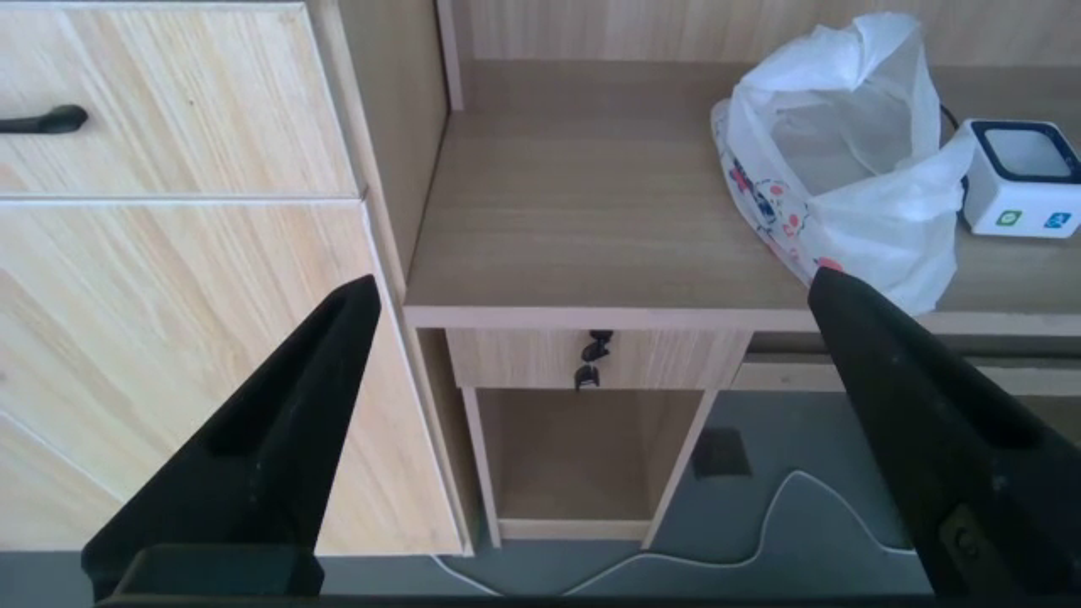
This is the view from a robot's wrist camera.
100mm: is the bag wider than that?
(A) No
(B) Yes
(B)
